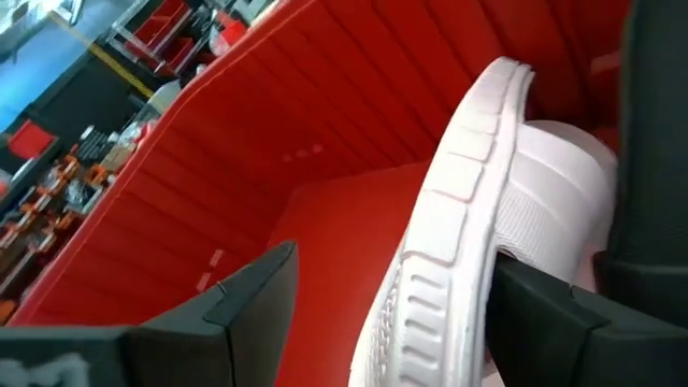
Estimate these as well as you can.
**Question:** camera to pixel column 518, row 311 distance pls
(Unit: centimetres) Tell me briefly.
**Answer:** The distance between the lens and pixel column 518, row 311 is 7.6 centimetres.

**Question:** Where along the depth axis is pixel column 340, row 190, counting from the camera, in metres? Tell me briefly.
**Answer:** Looking through the camera, pixel column 340, row 190 is about 0.439 metres away.

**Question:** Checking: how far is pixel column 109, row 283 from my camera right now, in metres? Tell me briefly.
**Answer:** The distance from the camera to pixel column 109, row 283 is 0.355 metres.

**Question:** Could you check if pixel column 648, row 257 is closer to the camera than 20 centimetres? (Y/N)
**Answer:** Y

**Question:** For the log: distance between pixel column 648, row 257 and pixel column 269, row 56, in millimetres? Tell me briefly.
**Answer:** Measured point to point, pixel column 648, row 257 and pixel column 269, row 56 are 291 millimetres apart.

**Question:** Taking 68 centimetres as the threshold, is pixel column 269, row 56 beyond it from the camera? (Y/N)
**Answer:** N

